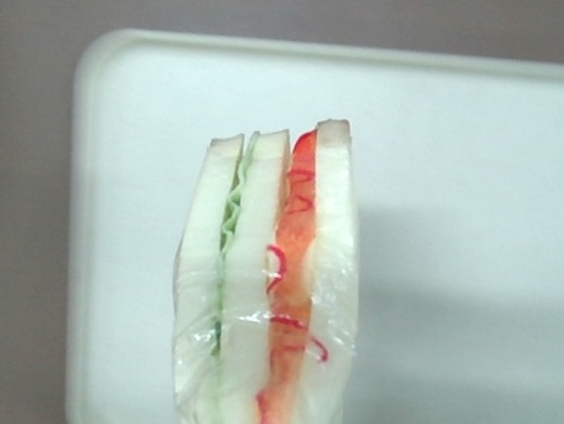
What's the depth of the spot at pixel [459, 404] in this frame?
339 millimeters
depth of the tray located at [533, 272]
329 millimeters
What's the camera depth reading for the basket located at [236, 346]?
I can't spot any basket.
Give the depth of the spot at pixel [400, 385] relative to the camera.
342 millimeters
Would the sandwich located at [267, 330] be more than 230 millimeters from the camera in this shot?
nope
